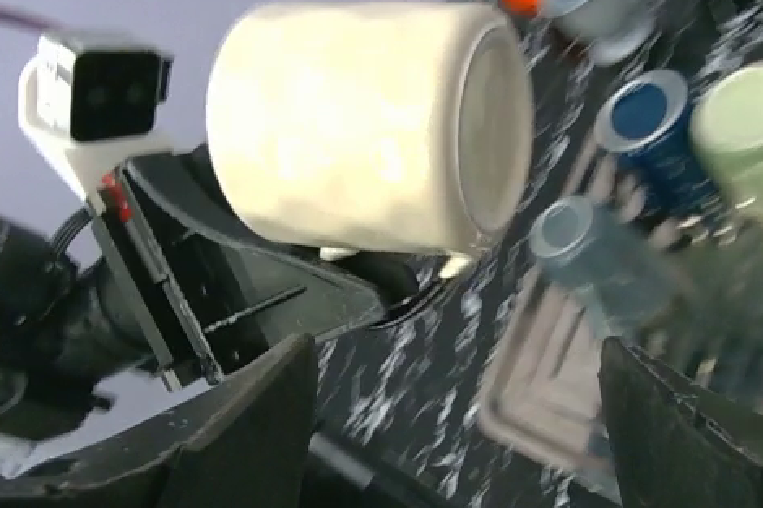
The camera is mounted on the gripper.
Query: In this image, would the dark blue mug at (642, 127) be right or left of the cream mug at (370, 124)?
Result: right
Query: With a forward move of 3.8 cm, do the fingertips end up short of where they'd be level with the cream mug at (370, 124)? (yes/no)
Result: Yes
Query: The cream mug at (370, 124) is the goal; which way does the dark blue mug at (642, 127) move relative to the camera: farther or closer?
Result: closer
